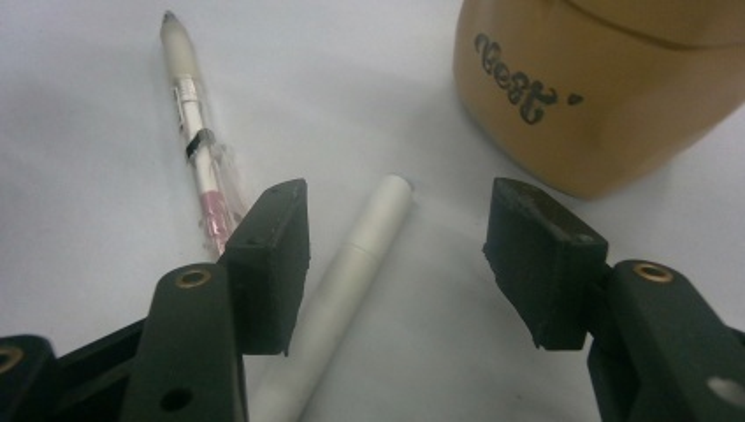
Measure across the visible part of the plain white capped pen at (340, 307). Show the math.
True size ~ 1.2 cm
Edge pixels: (317, 294), (353, 315)
Size in the image = sqrt((353 - 317)**2 + (315 - 294)**2) = 42 px
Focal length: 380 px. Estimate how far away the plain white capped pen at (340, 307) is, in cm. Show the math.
Distance from the camera = focal length * true size / size in the image = 380 * 1.2 / 42 = 10.9 cm
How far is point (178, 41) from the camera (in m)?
0.163
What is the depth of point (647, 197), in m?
0.121
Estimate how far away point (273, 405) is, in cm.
9.5
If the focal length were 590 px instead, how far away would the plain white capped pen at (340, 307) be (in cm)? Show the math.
Distance from the camera = focal length * true size / size in the image = 590 * 1.2 / 42 = 16.9 cm
